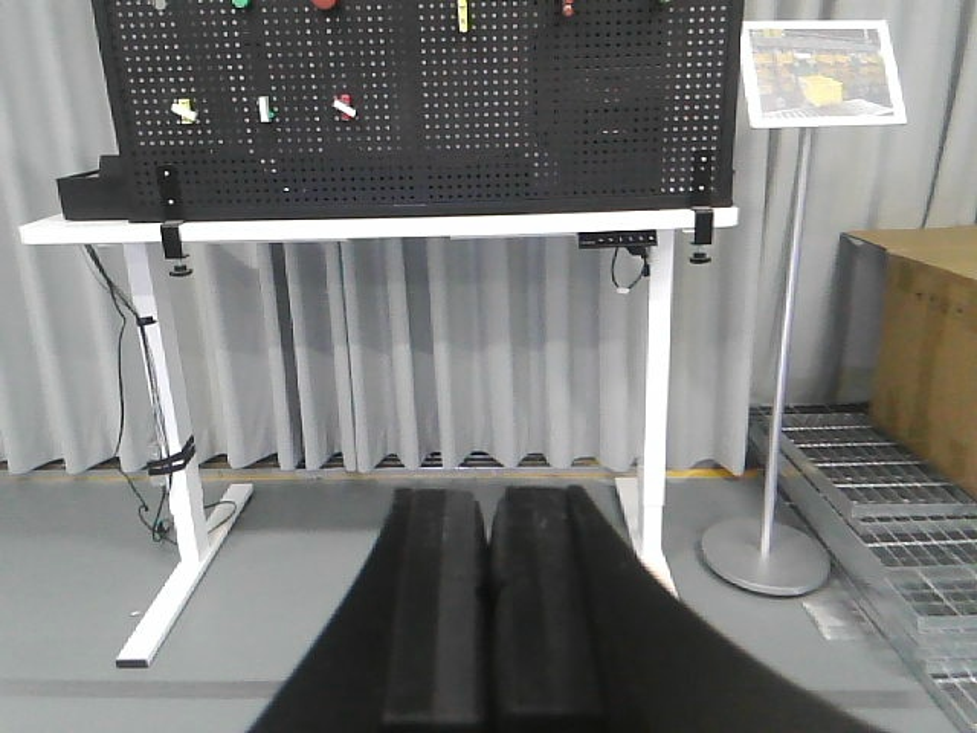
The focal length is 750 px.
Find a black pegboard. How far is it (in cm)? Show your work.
Position in the image: (538, 110)
Edge pixels: (113, 110), (733, 110)
Span in pixels = 733 - 113 = 620 px
Actual span: about 97.8 cm
Depth = focal length * actual span / span in pixels = 750 * 97.8 / 620 = 118.3 cm
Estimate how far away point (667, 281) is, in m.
1.497
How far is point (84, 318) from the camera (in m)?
2.079
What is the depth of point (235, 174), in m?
1.226
